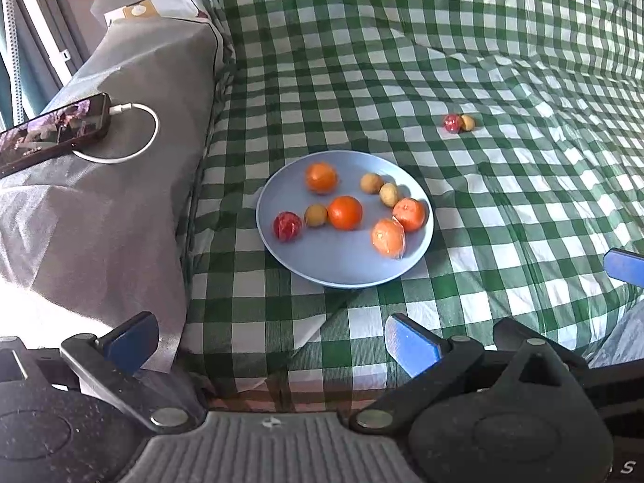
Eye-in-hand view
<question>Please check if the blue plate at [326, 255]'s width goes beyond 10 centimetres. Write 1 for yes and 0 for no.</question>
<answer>1</answer>
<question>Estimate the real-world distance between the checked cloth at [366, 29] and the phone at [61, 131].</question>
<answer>About 58.1 centimetres.</answer>
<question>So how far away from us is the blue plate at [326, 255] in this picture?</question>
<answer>The depth is 36.3 centimetres.</answer>
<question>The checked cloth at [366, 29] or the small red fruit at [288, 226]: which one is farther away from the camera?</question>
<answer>The farther one is the checked cloth.</answer>
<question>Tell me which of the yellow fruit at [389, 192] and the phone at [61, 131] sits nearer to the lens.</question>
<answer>Going with the phone.</answer>
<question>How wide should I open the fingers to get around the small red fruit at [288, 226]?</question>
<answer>Around 3.2 centimetres across.</answer>
